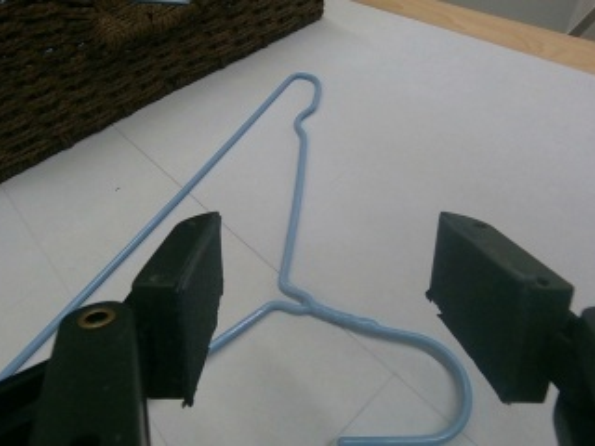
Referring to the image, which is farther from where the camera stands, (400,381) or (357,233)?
(357,233)

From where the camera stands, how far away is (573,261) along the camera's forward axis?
0.702 ft

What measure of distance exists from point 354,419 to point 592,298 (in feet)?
0.434

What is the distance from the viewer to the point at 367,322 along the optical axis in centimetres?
19.9

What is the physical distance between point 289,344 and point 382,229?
87 millimetres

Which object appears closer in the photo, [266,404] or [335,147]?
[266,404]

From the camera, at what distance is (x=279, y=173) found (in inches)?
10.82

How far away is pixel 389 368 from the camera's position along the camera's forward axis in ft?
0.607

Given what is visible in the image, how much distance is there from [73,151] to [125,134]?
0.041 metres

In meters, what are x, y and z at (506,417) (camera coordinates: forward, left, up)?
(0.169, -0.087, -0.081)

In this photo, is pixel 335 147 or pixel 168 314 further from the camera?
pixel 335 147

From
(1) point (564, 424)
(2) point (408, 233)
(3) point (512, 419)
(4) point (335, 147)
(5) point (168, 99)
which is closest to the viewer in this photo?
(1) point (564, 424)

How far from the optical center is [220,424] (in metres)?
0.175

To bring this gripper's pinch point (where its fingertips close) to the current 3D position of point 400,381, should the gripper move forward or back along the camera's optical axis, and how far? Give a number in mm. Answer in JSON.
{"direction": "forward", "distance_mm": 68}

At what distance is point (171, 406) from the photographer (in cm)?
18.1

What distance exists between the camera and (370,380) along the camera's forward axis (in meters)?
0.183

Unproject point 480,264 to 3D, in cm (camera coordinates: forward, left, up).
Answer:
(8.3, -3.7, -0.9)

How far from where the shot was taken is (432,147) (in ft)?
0.917

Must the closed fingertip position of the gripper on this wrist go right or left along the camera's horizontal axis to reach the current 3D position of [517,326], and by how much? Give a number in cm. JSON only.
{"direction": "right", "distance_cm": 3.2}

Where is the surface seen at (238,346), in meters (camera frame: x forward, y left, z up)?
(0.197, 0.029, -0.060)

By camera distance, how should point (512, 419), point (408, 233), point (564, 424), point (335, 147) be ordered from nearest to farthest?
1. point (564, 424)
2. point (512, 419)
3. point (408, 233)
4. point (335, 147)

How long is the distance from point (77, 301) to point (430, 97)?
284 millimetres

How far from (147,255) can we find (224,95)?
0.167 metres

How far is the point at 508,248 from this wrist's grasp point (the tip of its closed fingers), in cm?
4.7

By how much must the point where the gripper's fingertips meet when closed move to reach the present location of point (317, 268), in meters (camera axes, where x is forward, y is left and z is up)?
(0.111, -0.004, -0.019)

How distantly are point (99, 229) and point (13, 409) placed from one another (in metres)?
0.209

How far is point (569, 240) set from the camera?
222 mm
